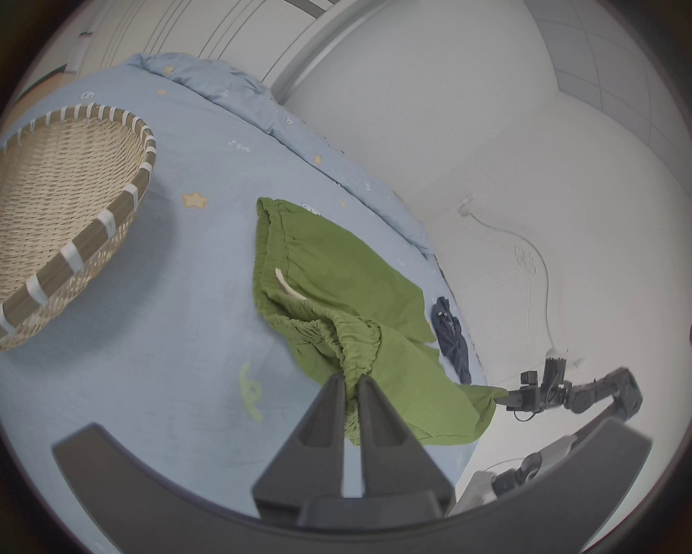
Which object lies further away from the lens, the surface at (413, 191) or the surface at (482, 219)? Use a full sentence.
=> Given the surface at (413, 191) and the surface at (482, 219), the farther one from the lens is the surface at (413, 191).
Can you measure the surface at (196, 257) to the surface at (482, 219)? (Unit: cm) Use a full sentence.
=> From the surface at (196, 257) to the surface at (482, 219) it is 162.1 cm.
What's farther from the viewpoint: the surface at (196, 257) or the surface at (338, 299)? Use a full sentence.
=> Measured from the camera, the farther of the surface at (196, 257) and the surface at (338, 299) is the surface at (338, 299).
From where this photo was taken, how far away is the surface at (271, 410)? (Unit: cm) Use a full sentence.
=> The distance from the camera to the surface at (271, 410) is 13.9 cm.
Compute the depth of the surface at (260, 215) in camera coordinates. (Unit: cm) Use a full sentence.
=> The camera is separated from the surface at (260, 215) by 25.0 cm.
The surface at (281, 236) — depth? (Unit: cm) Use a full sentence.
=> Along the camera's viewing axis, the surface at (281, 236) is 24.4 cm out.
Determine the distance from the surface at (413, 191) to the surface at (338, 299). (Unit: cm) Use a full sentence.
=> The surface at (338, 299) lies at a distance from the surface at (413, 191) of about 196.1 cm.
